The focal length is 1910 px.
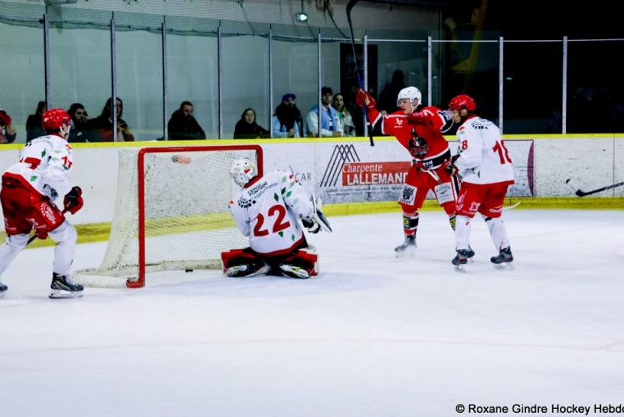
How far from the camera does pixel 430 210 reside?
2170cm

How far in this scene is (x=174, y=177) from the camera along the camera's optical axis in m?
13.4

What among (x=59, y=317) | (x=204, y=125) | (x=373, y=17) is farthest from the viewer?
(x=373, y=17)

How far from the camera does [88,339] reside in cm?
878

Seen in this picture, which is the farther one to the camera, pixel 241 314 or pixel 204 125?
pixel 204 125

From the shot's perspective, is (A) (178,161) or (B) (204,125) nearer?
(A) (178,161)

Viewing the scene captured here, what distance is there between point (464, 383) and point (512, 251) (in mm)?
7884

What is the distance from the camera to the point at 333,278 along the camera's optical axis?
1244 centimetres

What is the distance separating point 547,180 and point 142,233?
10734 mm

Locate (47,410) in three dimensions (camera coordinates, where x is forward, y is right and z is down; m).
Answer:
(6.46, -0.90, 0.68)

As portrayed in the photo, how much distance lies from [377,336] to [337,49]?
13.4 metres

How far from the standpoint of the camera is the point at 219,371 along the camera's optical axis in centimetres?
754

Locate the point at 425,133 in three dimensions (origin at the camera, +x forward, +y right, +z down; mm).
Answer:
(14350, 853, -567)

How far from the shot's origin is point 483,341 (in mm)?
8599

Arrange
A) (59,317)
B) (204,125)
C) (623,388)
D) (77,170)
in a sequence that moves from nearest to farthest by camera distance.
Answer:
(623,388) < (59,317) < (77,170) < (204,125)

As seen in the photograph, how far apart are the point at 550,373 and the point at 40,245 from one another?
893 centimetres

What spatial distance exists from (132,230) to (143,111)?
739 centimetres

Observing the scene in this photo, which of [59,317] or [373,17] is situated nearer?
[59,317]

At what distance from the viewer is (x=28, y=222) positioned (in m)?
10.9

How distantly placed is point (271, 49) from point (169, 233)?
7031 mm

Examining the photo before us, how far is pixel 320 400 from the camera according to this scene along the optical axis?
21.9ft

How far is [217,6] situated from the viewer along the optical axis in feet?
76.1

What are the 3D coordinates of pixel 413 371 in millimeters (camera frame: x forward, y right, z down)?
(7499, 398, 641)
